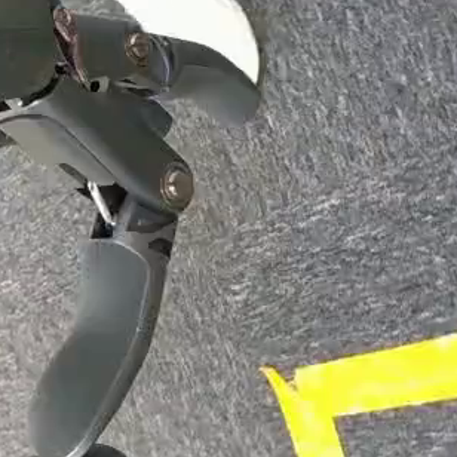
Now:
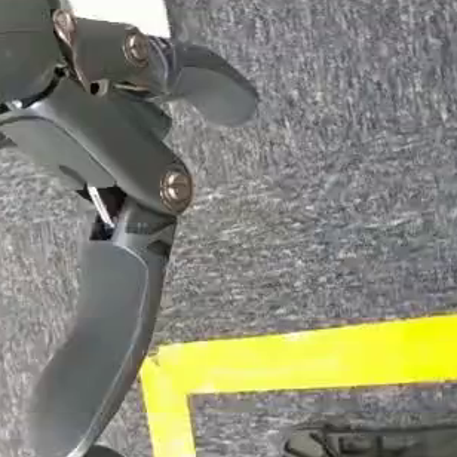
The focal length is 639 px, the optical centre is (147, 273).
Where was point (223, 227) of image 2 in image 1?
[346, 234]
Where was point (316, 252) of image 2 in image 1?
[456, 245]
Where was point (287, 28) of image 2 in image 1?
[382, 13]
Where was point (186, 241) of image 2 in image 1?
[307, 255]
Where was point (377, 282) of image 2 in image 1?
out of view
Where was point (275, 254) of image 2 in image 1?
[409, 253]
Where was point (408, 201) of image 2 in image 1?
out of view
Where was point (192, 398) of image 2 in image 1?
[339, 421]
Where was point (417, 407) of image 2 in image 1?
out of view
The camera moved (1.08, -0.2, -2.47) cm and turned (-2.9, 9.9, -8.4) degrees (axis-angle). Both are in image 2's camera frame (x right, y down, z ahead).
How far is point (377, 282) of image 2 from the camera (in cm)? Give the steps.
In image 1: out of view, so can't triangulate
Depth by eye ≈ 59.8 cm
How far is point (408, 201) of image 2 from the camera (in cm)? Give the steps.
In image 1: out of view, so can't triangulate
Depth by eye ≈ 57.5 cm
